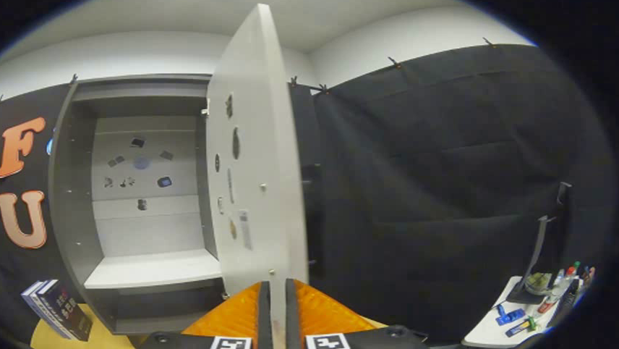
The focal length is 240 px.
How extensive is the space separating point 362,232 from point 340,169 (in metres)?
0.436

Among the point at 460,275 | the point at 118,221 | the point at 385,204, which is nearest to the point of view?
the point at 118,221

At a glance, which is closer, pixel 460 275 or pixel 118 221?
pixel 118 221

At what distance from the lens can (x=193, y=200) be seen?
2.401 ft

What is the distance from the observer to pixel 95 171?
1.748 feet

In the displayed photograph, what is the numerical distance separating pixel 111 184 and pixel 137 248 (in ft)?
0.855

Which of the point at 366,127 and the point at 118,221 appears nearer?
the point at 118,221

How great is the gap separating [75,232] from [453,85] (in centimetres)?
158.4

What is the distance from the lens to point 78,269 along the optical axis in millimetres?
289

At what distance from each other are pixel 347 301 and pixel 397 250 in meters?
0.500

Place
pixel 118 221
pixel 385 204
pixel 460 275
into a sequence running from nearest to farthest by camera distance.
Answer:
pixel 118 221
pixel 460 275
pixel 385 204

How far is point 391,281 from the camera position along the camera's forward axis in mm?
1092

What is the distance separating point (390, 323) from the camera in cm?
103.1

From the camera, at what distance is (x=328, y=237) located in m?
1.357

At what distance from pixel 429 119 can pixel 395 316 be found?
118.8 centimetres

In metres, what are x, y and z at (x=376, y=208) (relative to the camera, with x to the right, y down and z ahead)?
(0.361, 0.196, 1.220)

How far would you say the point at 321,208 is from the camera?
138.6 centimetres

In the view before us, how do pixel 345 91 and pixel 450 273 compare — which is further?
pixel 345 91

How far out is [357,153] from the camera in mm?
1328

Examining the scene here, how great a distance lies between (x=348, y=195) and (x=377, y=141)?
1.270 ft

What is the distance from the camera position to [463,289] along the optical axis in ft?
2.694

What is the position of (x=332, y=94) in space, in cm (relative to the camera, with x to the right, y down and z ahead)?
(16.8, -62.2, 152.4)

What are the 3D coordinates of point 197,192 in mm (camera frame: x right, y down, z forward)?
(-375, 65, 735)
